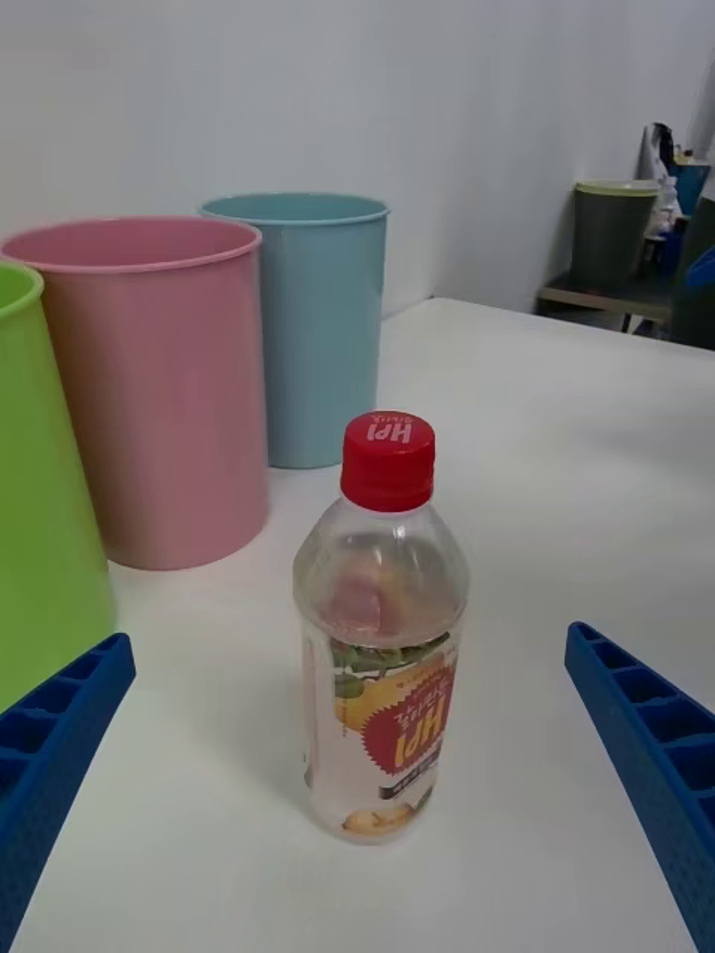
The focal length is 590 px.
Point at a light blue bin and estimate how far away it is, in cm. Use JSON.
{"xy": [313, 320], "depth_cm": 47.6}
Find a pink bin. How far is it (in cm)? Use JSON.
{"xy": [146, 380], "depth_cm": 35.5}
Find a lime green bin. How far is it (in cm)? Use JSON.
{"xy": [36, 507], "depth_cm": 29.0}
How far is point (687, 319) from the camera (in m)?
1.034
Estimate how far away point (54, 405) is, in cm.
29.9
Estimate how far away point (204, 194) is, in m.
0.570
